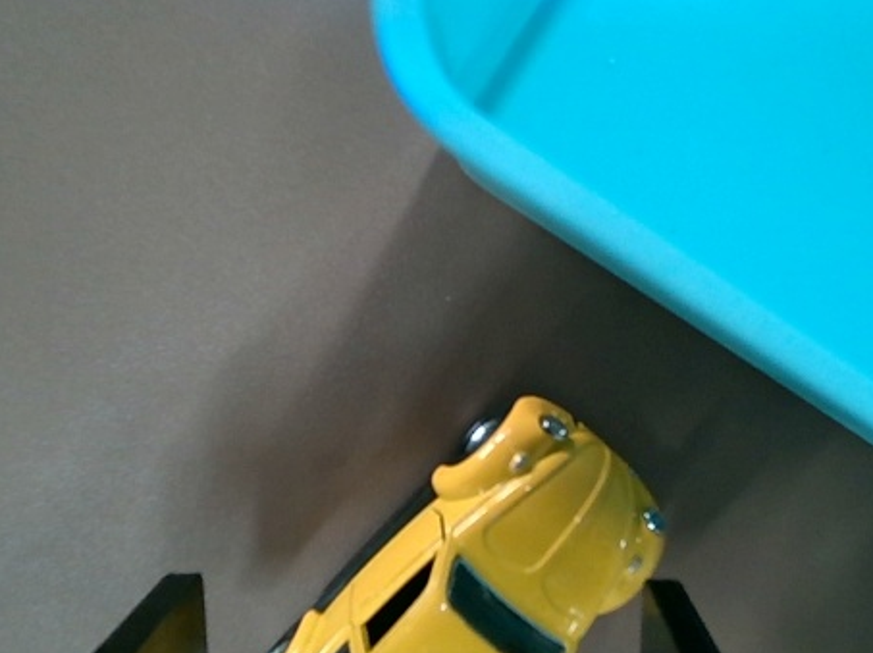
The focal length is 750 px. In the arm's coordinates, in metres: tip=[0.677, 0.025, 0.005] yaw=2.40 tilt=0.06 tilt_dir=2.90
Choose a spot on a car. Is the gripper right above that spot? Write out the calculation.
Car: pixel (457, 630)
Spot straight below the gripper: (429, 595)
Gap right in the picture: about 0.004 m
Gap up in the picture: about 0.004 m
Picture right, in the arm's axes = (cos(yaw), sin(yaw)) = (cos(2.40), sin(2.40)) = (-0.737, 0.675)
Picture up, in the arm's axes = (-sin(yaw), cos(yaw)) = (-0.675, -0.737)
Move = gap right * picture right + gap up * picture up = 0.004 * (-0.737, 0.675) + 0.004 * (-0.675, -0.737) = (-0.006, 0.000) m
Target = tip + move = (0.677, 0.025) + (-0.006, 0.000) = (0.671, 0.025) m
Distance to move = sqrt((-0.006)^2 + 0.000^2) = 0.006 m
Lined up (within 0.02 m)? 0.006 < 0.02, so yes
